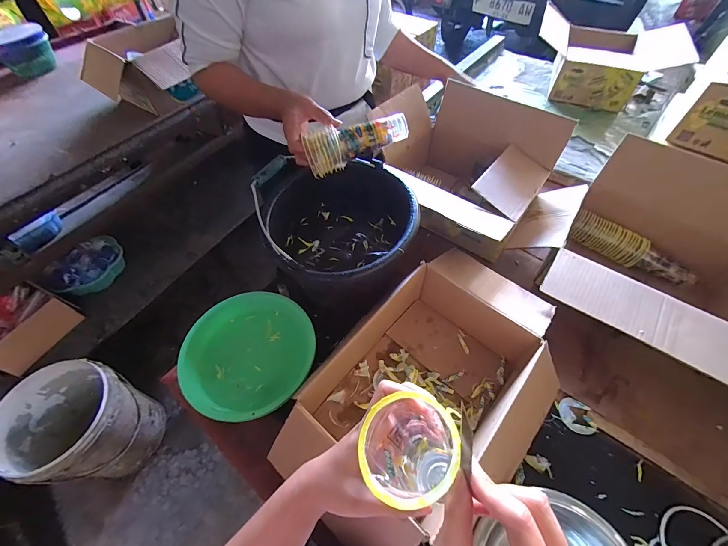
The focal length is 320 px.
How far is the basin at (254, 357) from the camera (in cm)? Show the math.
Opposite edges: (177, 357), (314, 357)
Actual size ≈ 24.9 cm
Apparent size = 314 − 177 = 137 px
Depth = focal length × actual size ÷ apparent size = 320 × 24.9 ÷ 137 = 58.2 cm
